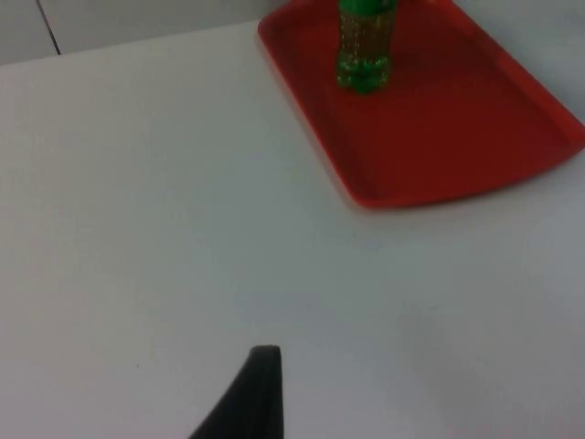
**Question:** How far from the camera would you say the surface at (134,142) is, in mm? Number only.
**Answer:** 588

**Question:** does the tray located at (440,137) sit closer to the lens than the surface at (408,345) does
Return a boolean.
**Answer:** False

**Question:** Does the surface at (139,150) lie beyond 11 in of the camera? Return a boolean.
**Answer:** True

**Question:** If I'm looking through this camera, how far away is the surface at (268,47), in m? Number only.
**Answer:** 0.668

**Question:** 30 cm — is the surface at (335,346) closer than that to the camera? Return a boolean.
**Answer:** False

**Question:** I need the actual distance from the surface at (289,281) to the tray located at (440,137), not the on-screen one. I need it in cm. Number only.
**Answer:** 23.3

